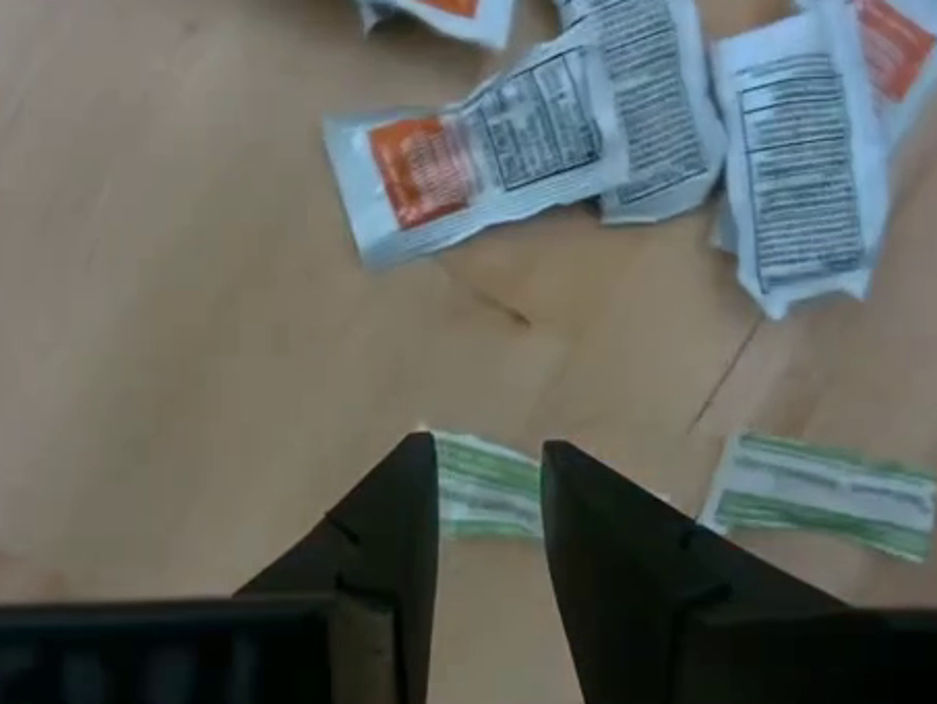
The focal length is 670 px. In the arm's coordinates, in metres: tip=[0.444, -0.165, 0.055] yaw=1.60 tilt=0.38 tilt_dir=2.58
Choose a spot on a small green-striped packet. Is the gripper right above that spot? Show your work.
Small green-striped packet: at (485, 485)
Going straight down, the gripper lands at: (447, 430)
Offset right in the picture ~ 0.009 m
Offset up in the picture ~ -0.012 m
Picture right, in the arm's axes = (cos(yaw), sin(yaw)) = (cos(1.60), sin(1.60)) = (-0.029, 1.000)
Picture up, in the arm's axes = (-sin(yaw), cos(yaw)) = (-1.000, -0.029)
Move = offset right * picture right + offset up * picture up = 0.009 * (-0.029, 1.000) + (-0.012) * (-1.000, -0.029) = (0.012, 0.009) m
Goal = tip + move = (0.444, -0.165) + (0.012, 0.009) = (0.456, -0.156) m
Distance to move = sqrt(0.012**2 + 0.009**2) = 0.015 m
Lined up (within 0.02 m)? 0.015 < 0.02, so yes
